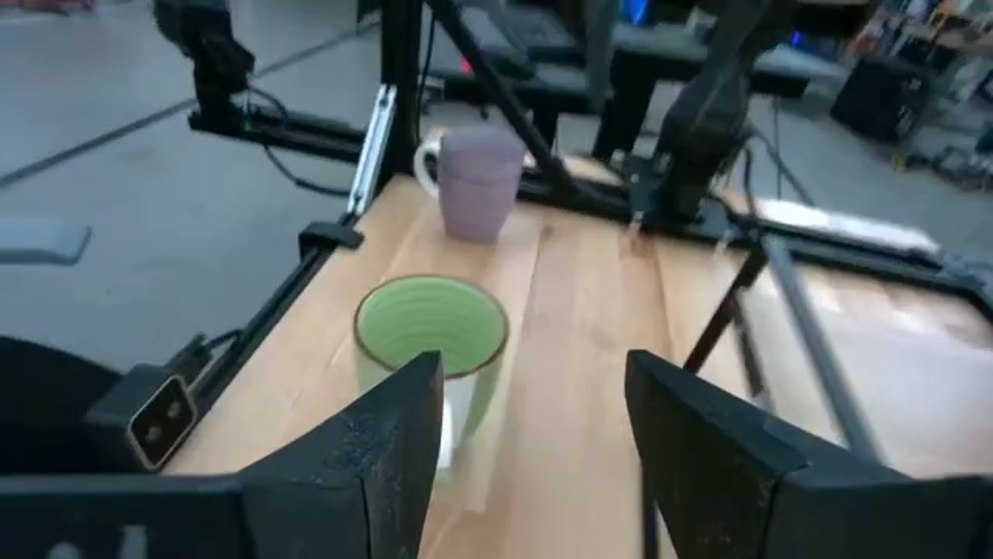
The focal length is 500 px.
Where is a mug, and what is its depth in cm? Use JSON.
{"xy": [481, 152], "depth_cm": 49.4}
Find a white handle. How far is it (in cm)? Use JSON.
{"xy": [429, 148], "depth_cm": 51.7}
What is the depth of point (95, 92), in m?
2.473
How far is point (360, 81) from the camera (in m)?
3.070
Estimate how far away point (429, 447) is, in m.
0.088
